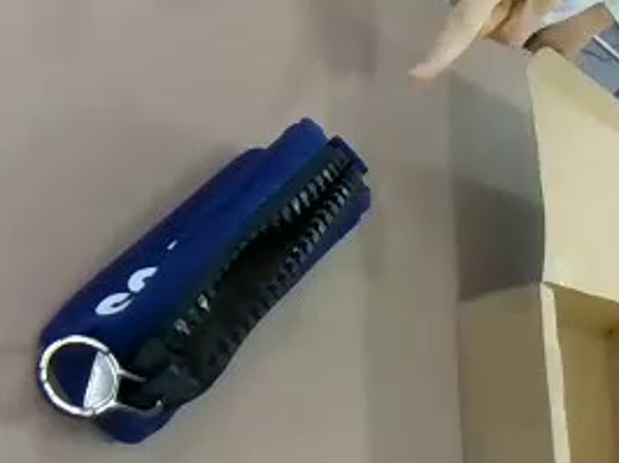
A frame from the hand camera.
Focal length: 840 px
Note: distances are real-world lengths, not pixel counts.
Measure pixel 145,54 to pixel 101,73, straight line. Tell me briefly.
0.037 m
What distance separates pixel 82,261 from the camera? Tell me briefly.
0.460 m from the camera.
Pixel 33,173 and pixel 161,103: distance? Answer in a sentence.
They're about 0.102 m apart.
